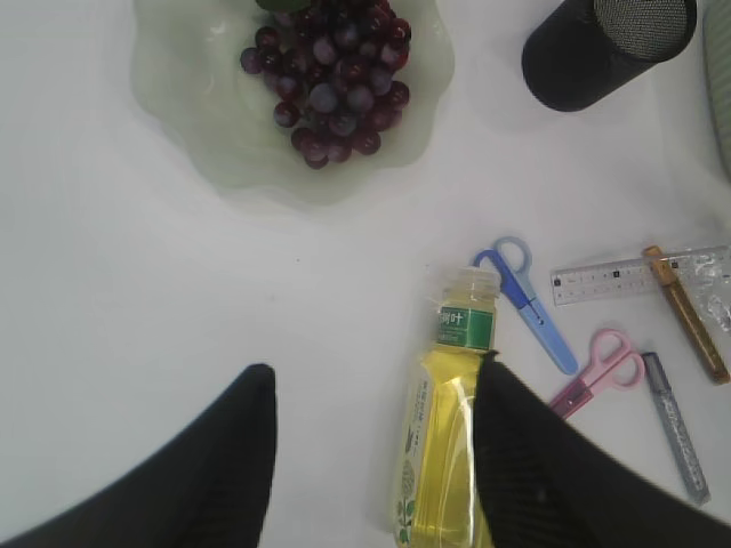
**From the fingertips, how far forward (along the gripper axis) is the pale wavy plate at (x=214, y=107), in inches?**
12.9

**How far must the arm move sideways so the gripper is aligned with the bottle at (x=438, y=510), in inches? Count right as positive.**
1.7

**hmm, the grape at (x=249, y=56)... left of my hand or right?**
left

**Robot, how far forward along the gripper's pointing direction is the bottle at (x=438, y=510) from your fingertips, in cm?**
19.0

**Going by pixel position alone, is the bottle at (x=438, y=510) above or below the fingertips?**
Below.

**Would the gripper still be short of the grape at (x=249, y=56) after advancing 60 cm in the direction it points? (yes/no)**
No.

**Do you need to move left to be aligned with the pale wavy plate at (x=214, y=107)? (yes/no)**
Yes.

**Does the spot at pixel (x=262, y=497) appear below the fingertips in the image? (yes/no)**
Yes.

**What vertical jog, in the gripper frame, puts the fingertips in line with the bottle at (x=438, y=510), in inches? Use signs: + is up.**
-8.7

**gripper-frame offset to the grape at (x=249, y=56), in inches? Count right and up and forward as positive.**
(-3.5, 2.4, 13.3)

